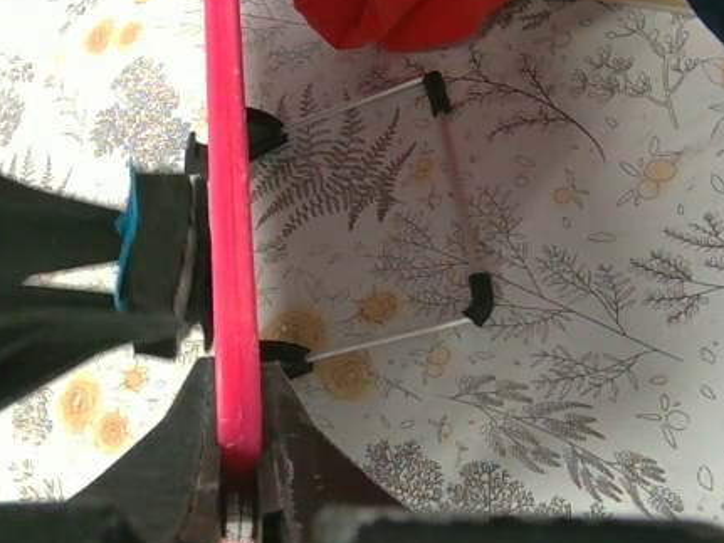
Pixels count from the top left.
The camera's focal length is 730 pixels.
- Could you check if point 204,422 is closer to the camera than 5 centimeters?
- No.
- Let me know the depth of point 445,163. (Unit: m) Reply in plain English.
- Point 445,163 sits 0.406 meters from the camera.
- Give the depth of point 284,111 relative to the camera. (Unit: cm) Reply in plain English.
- Point 284,111 has a depth from the camera of 47.3 centimeters.
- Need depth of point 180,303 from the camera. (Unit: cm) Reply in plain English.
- From the lens, point 180,303 is about 17.1 centimeters away.
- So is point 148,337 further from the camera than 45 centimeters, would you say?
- No.
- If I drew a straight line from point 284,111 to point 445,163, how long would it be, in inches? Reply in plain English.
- The direct distance between point 284,111 and point 445,163 works out to 4.9 inches.
